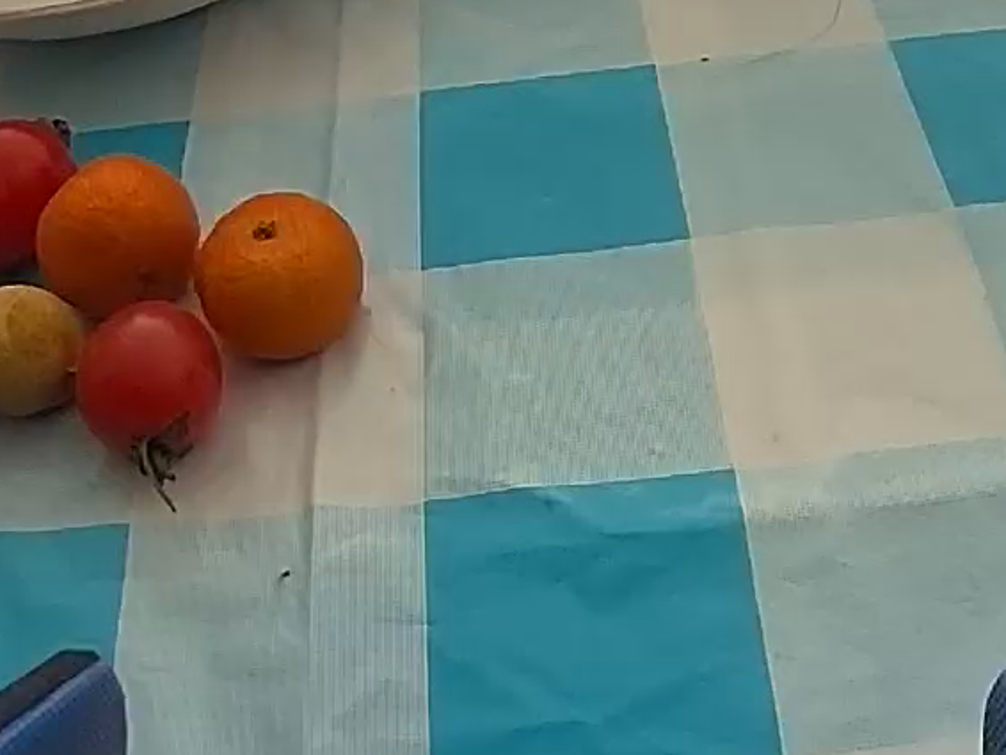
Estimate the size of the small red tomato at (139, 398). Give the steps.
True size ≈ 2.9 cm
Edges: (104, 439), (205, 324)
Size in pixels = √((205 − 104)² + (439 − 324)²) = 153 px
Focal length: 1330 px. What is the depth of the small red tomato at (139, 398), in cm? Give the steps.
Distance from the camera = focal length × true size ÷ size in pixels = 1330 × 2.9 ÷ 153 = 25.2 cm
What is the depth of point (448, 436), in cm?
24.8
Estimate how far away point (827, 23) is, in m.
0.31
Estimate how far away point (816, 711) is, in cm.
20.8
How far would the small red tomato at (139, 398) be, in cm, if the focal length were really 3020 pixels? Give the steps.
Distance from the camera = focal length × true size ÷ size in pixels = 3020 × 2.9 ÷ 153 = 57.2 cm
